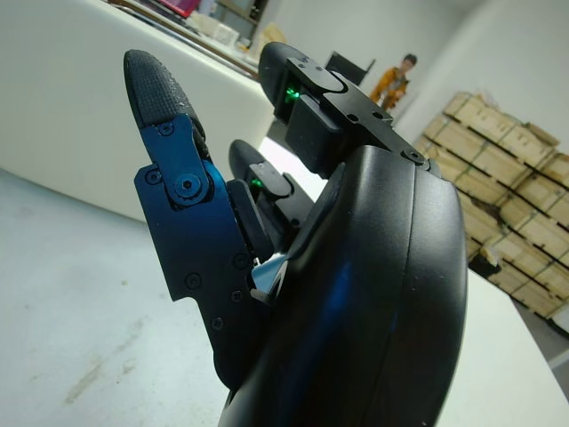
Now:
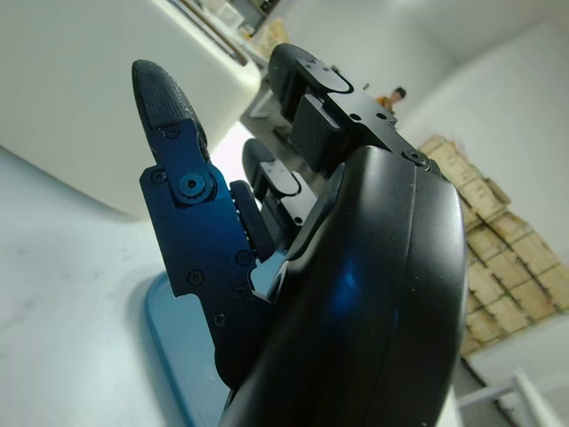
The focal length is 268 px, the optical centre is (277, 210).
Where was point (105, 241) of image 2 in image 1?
hidden
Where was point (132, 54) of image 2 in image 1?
hidden
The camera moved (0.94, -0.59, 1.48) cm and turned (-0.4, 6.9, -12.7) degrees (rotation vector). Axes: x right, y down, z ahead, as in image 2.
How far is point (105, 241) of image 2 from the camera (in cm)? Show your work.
Match in image 1: hidden, so can't triangulate
Estimated depth ≈ 22.9 cm
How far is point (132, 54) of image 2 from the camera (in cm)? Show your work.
Match in image 1: hidden, so can't triangulate
Estimated depth ≈ 17.9 cm
